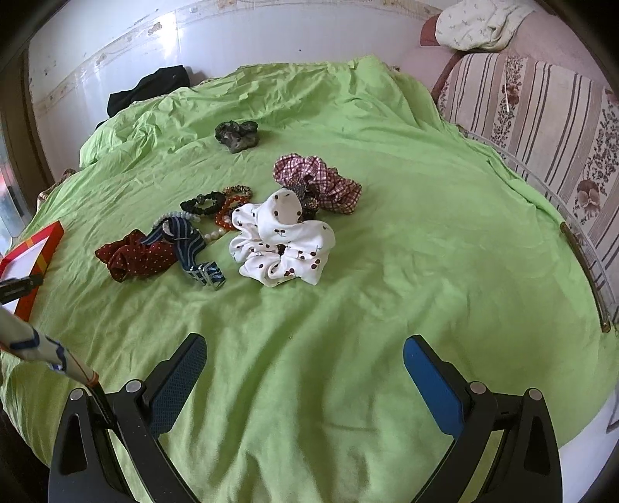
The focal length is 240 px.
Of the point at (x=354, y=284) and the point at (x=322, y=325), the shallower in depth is the point at (x=322, y=325).
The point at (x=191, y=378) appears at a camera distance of 8.8 cm.
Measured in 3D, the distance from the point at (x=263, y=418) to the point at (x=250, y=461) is 2.9 cm.
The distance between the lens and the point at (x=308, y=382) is 13.2 cm.
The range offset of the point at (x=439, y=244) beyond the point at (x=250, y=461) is 11.9 cm.
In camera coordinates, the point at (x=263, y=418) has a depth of 11.7 cm.
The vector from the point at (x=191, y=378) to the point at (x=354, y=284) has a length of 14.1 cm.
